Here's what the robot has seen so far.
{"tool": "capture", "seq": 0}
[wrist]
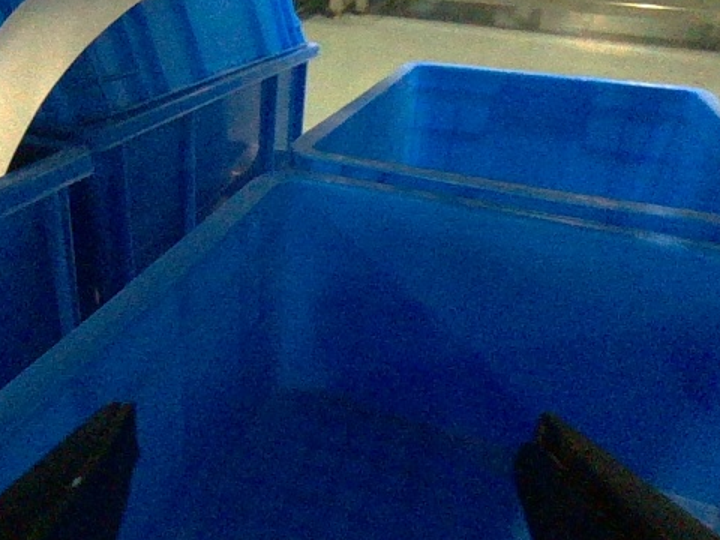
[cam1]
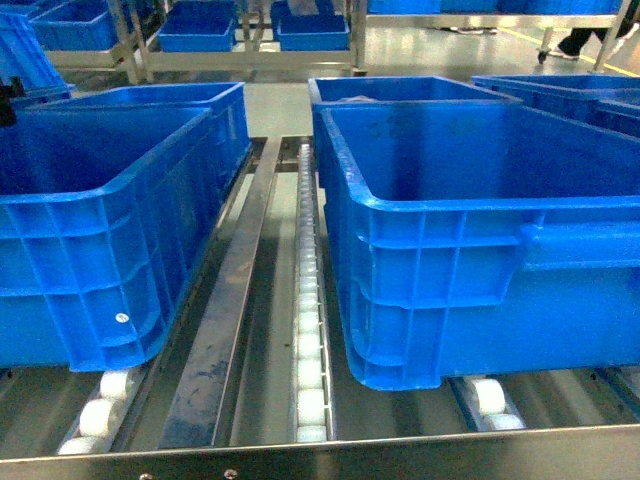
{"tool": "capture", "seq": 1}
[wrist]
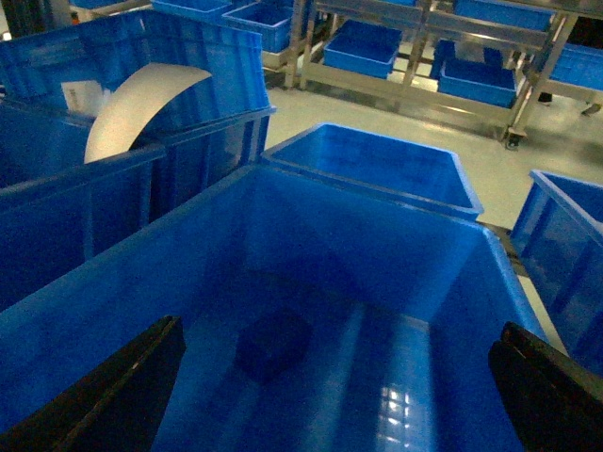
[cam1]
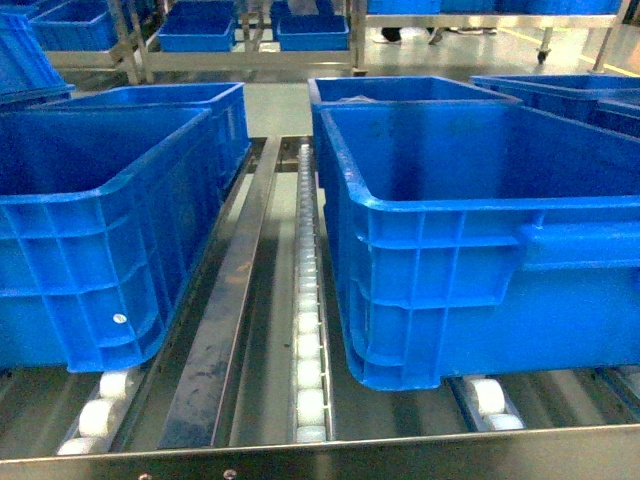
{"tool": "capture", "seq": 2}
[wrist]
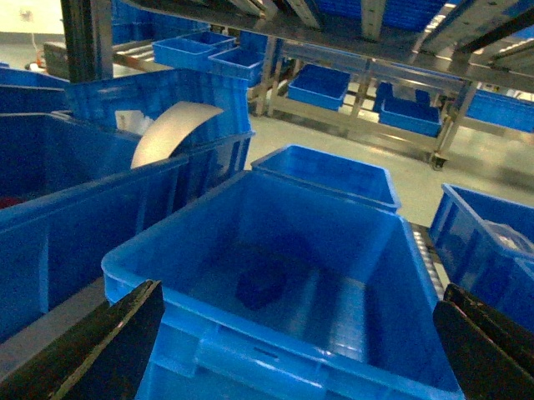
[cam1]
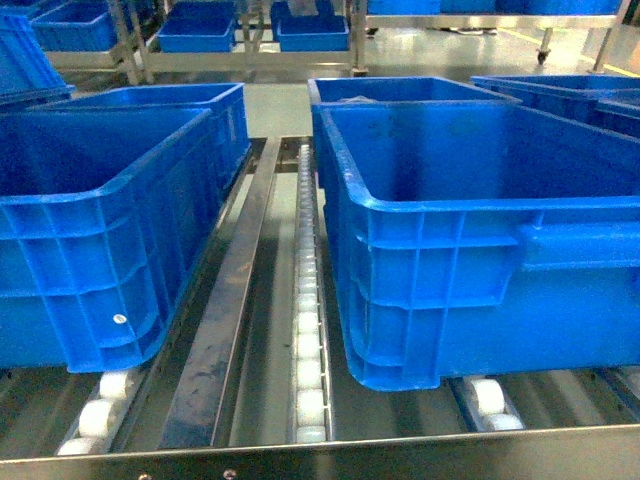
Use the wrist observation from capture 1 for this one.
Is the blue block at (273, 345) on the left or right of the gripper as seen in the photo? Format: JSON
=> {"result": "left"}
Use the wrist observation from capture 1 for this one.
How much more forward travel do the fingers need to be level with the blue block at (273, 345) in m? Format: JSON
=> {"result_m": 0.19}
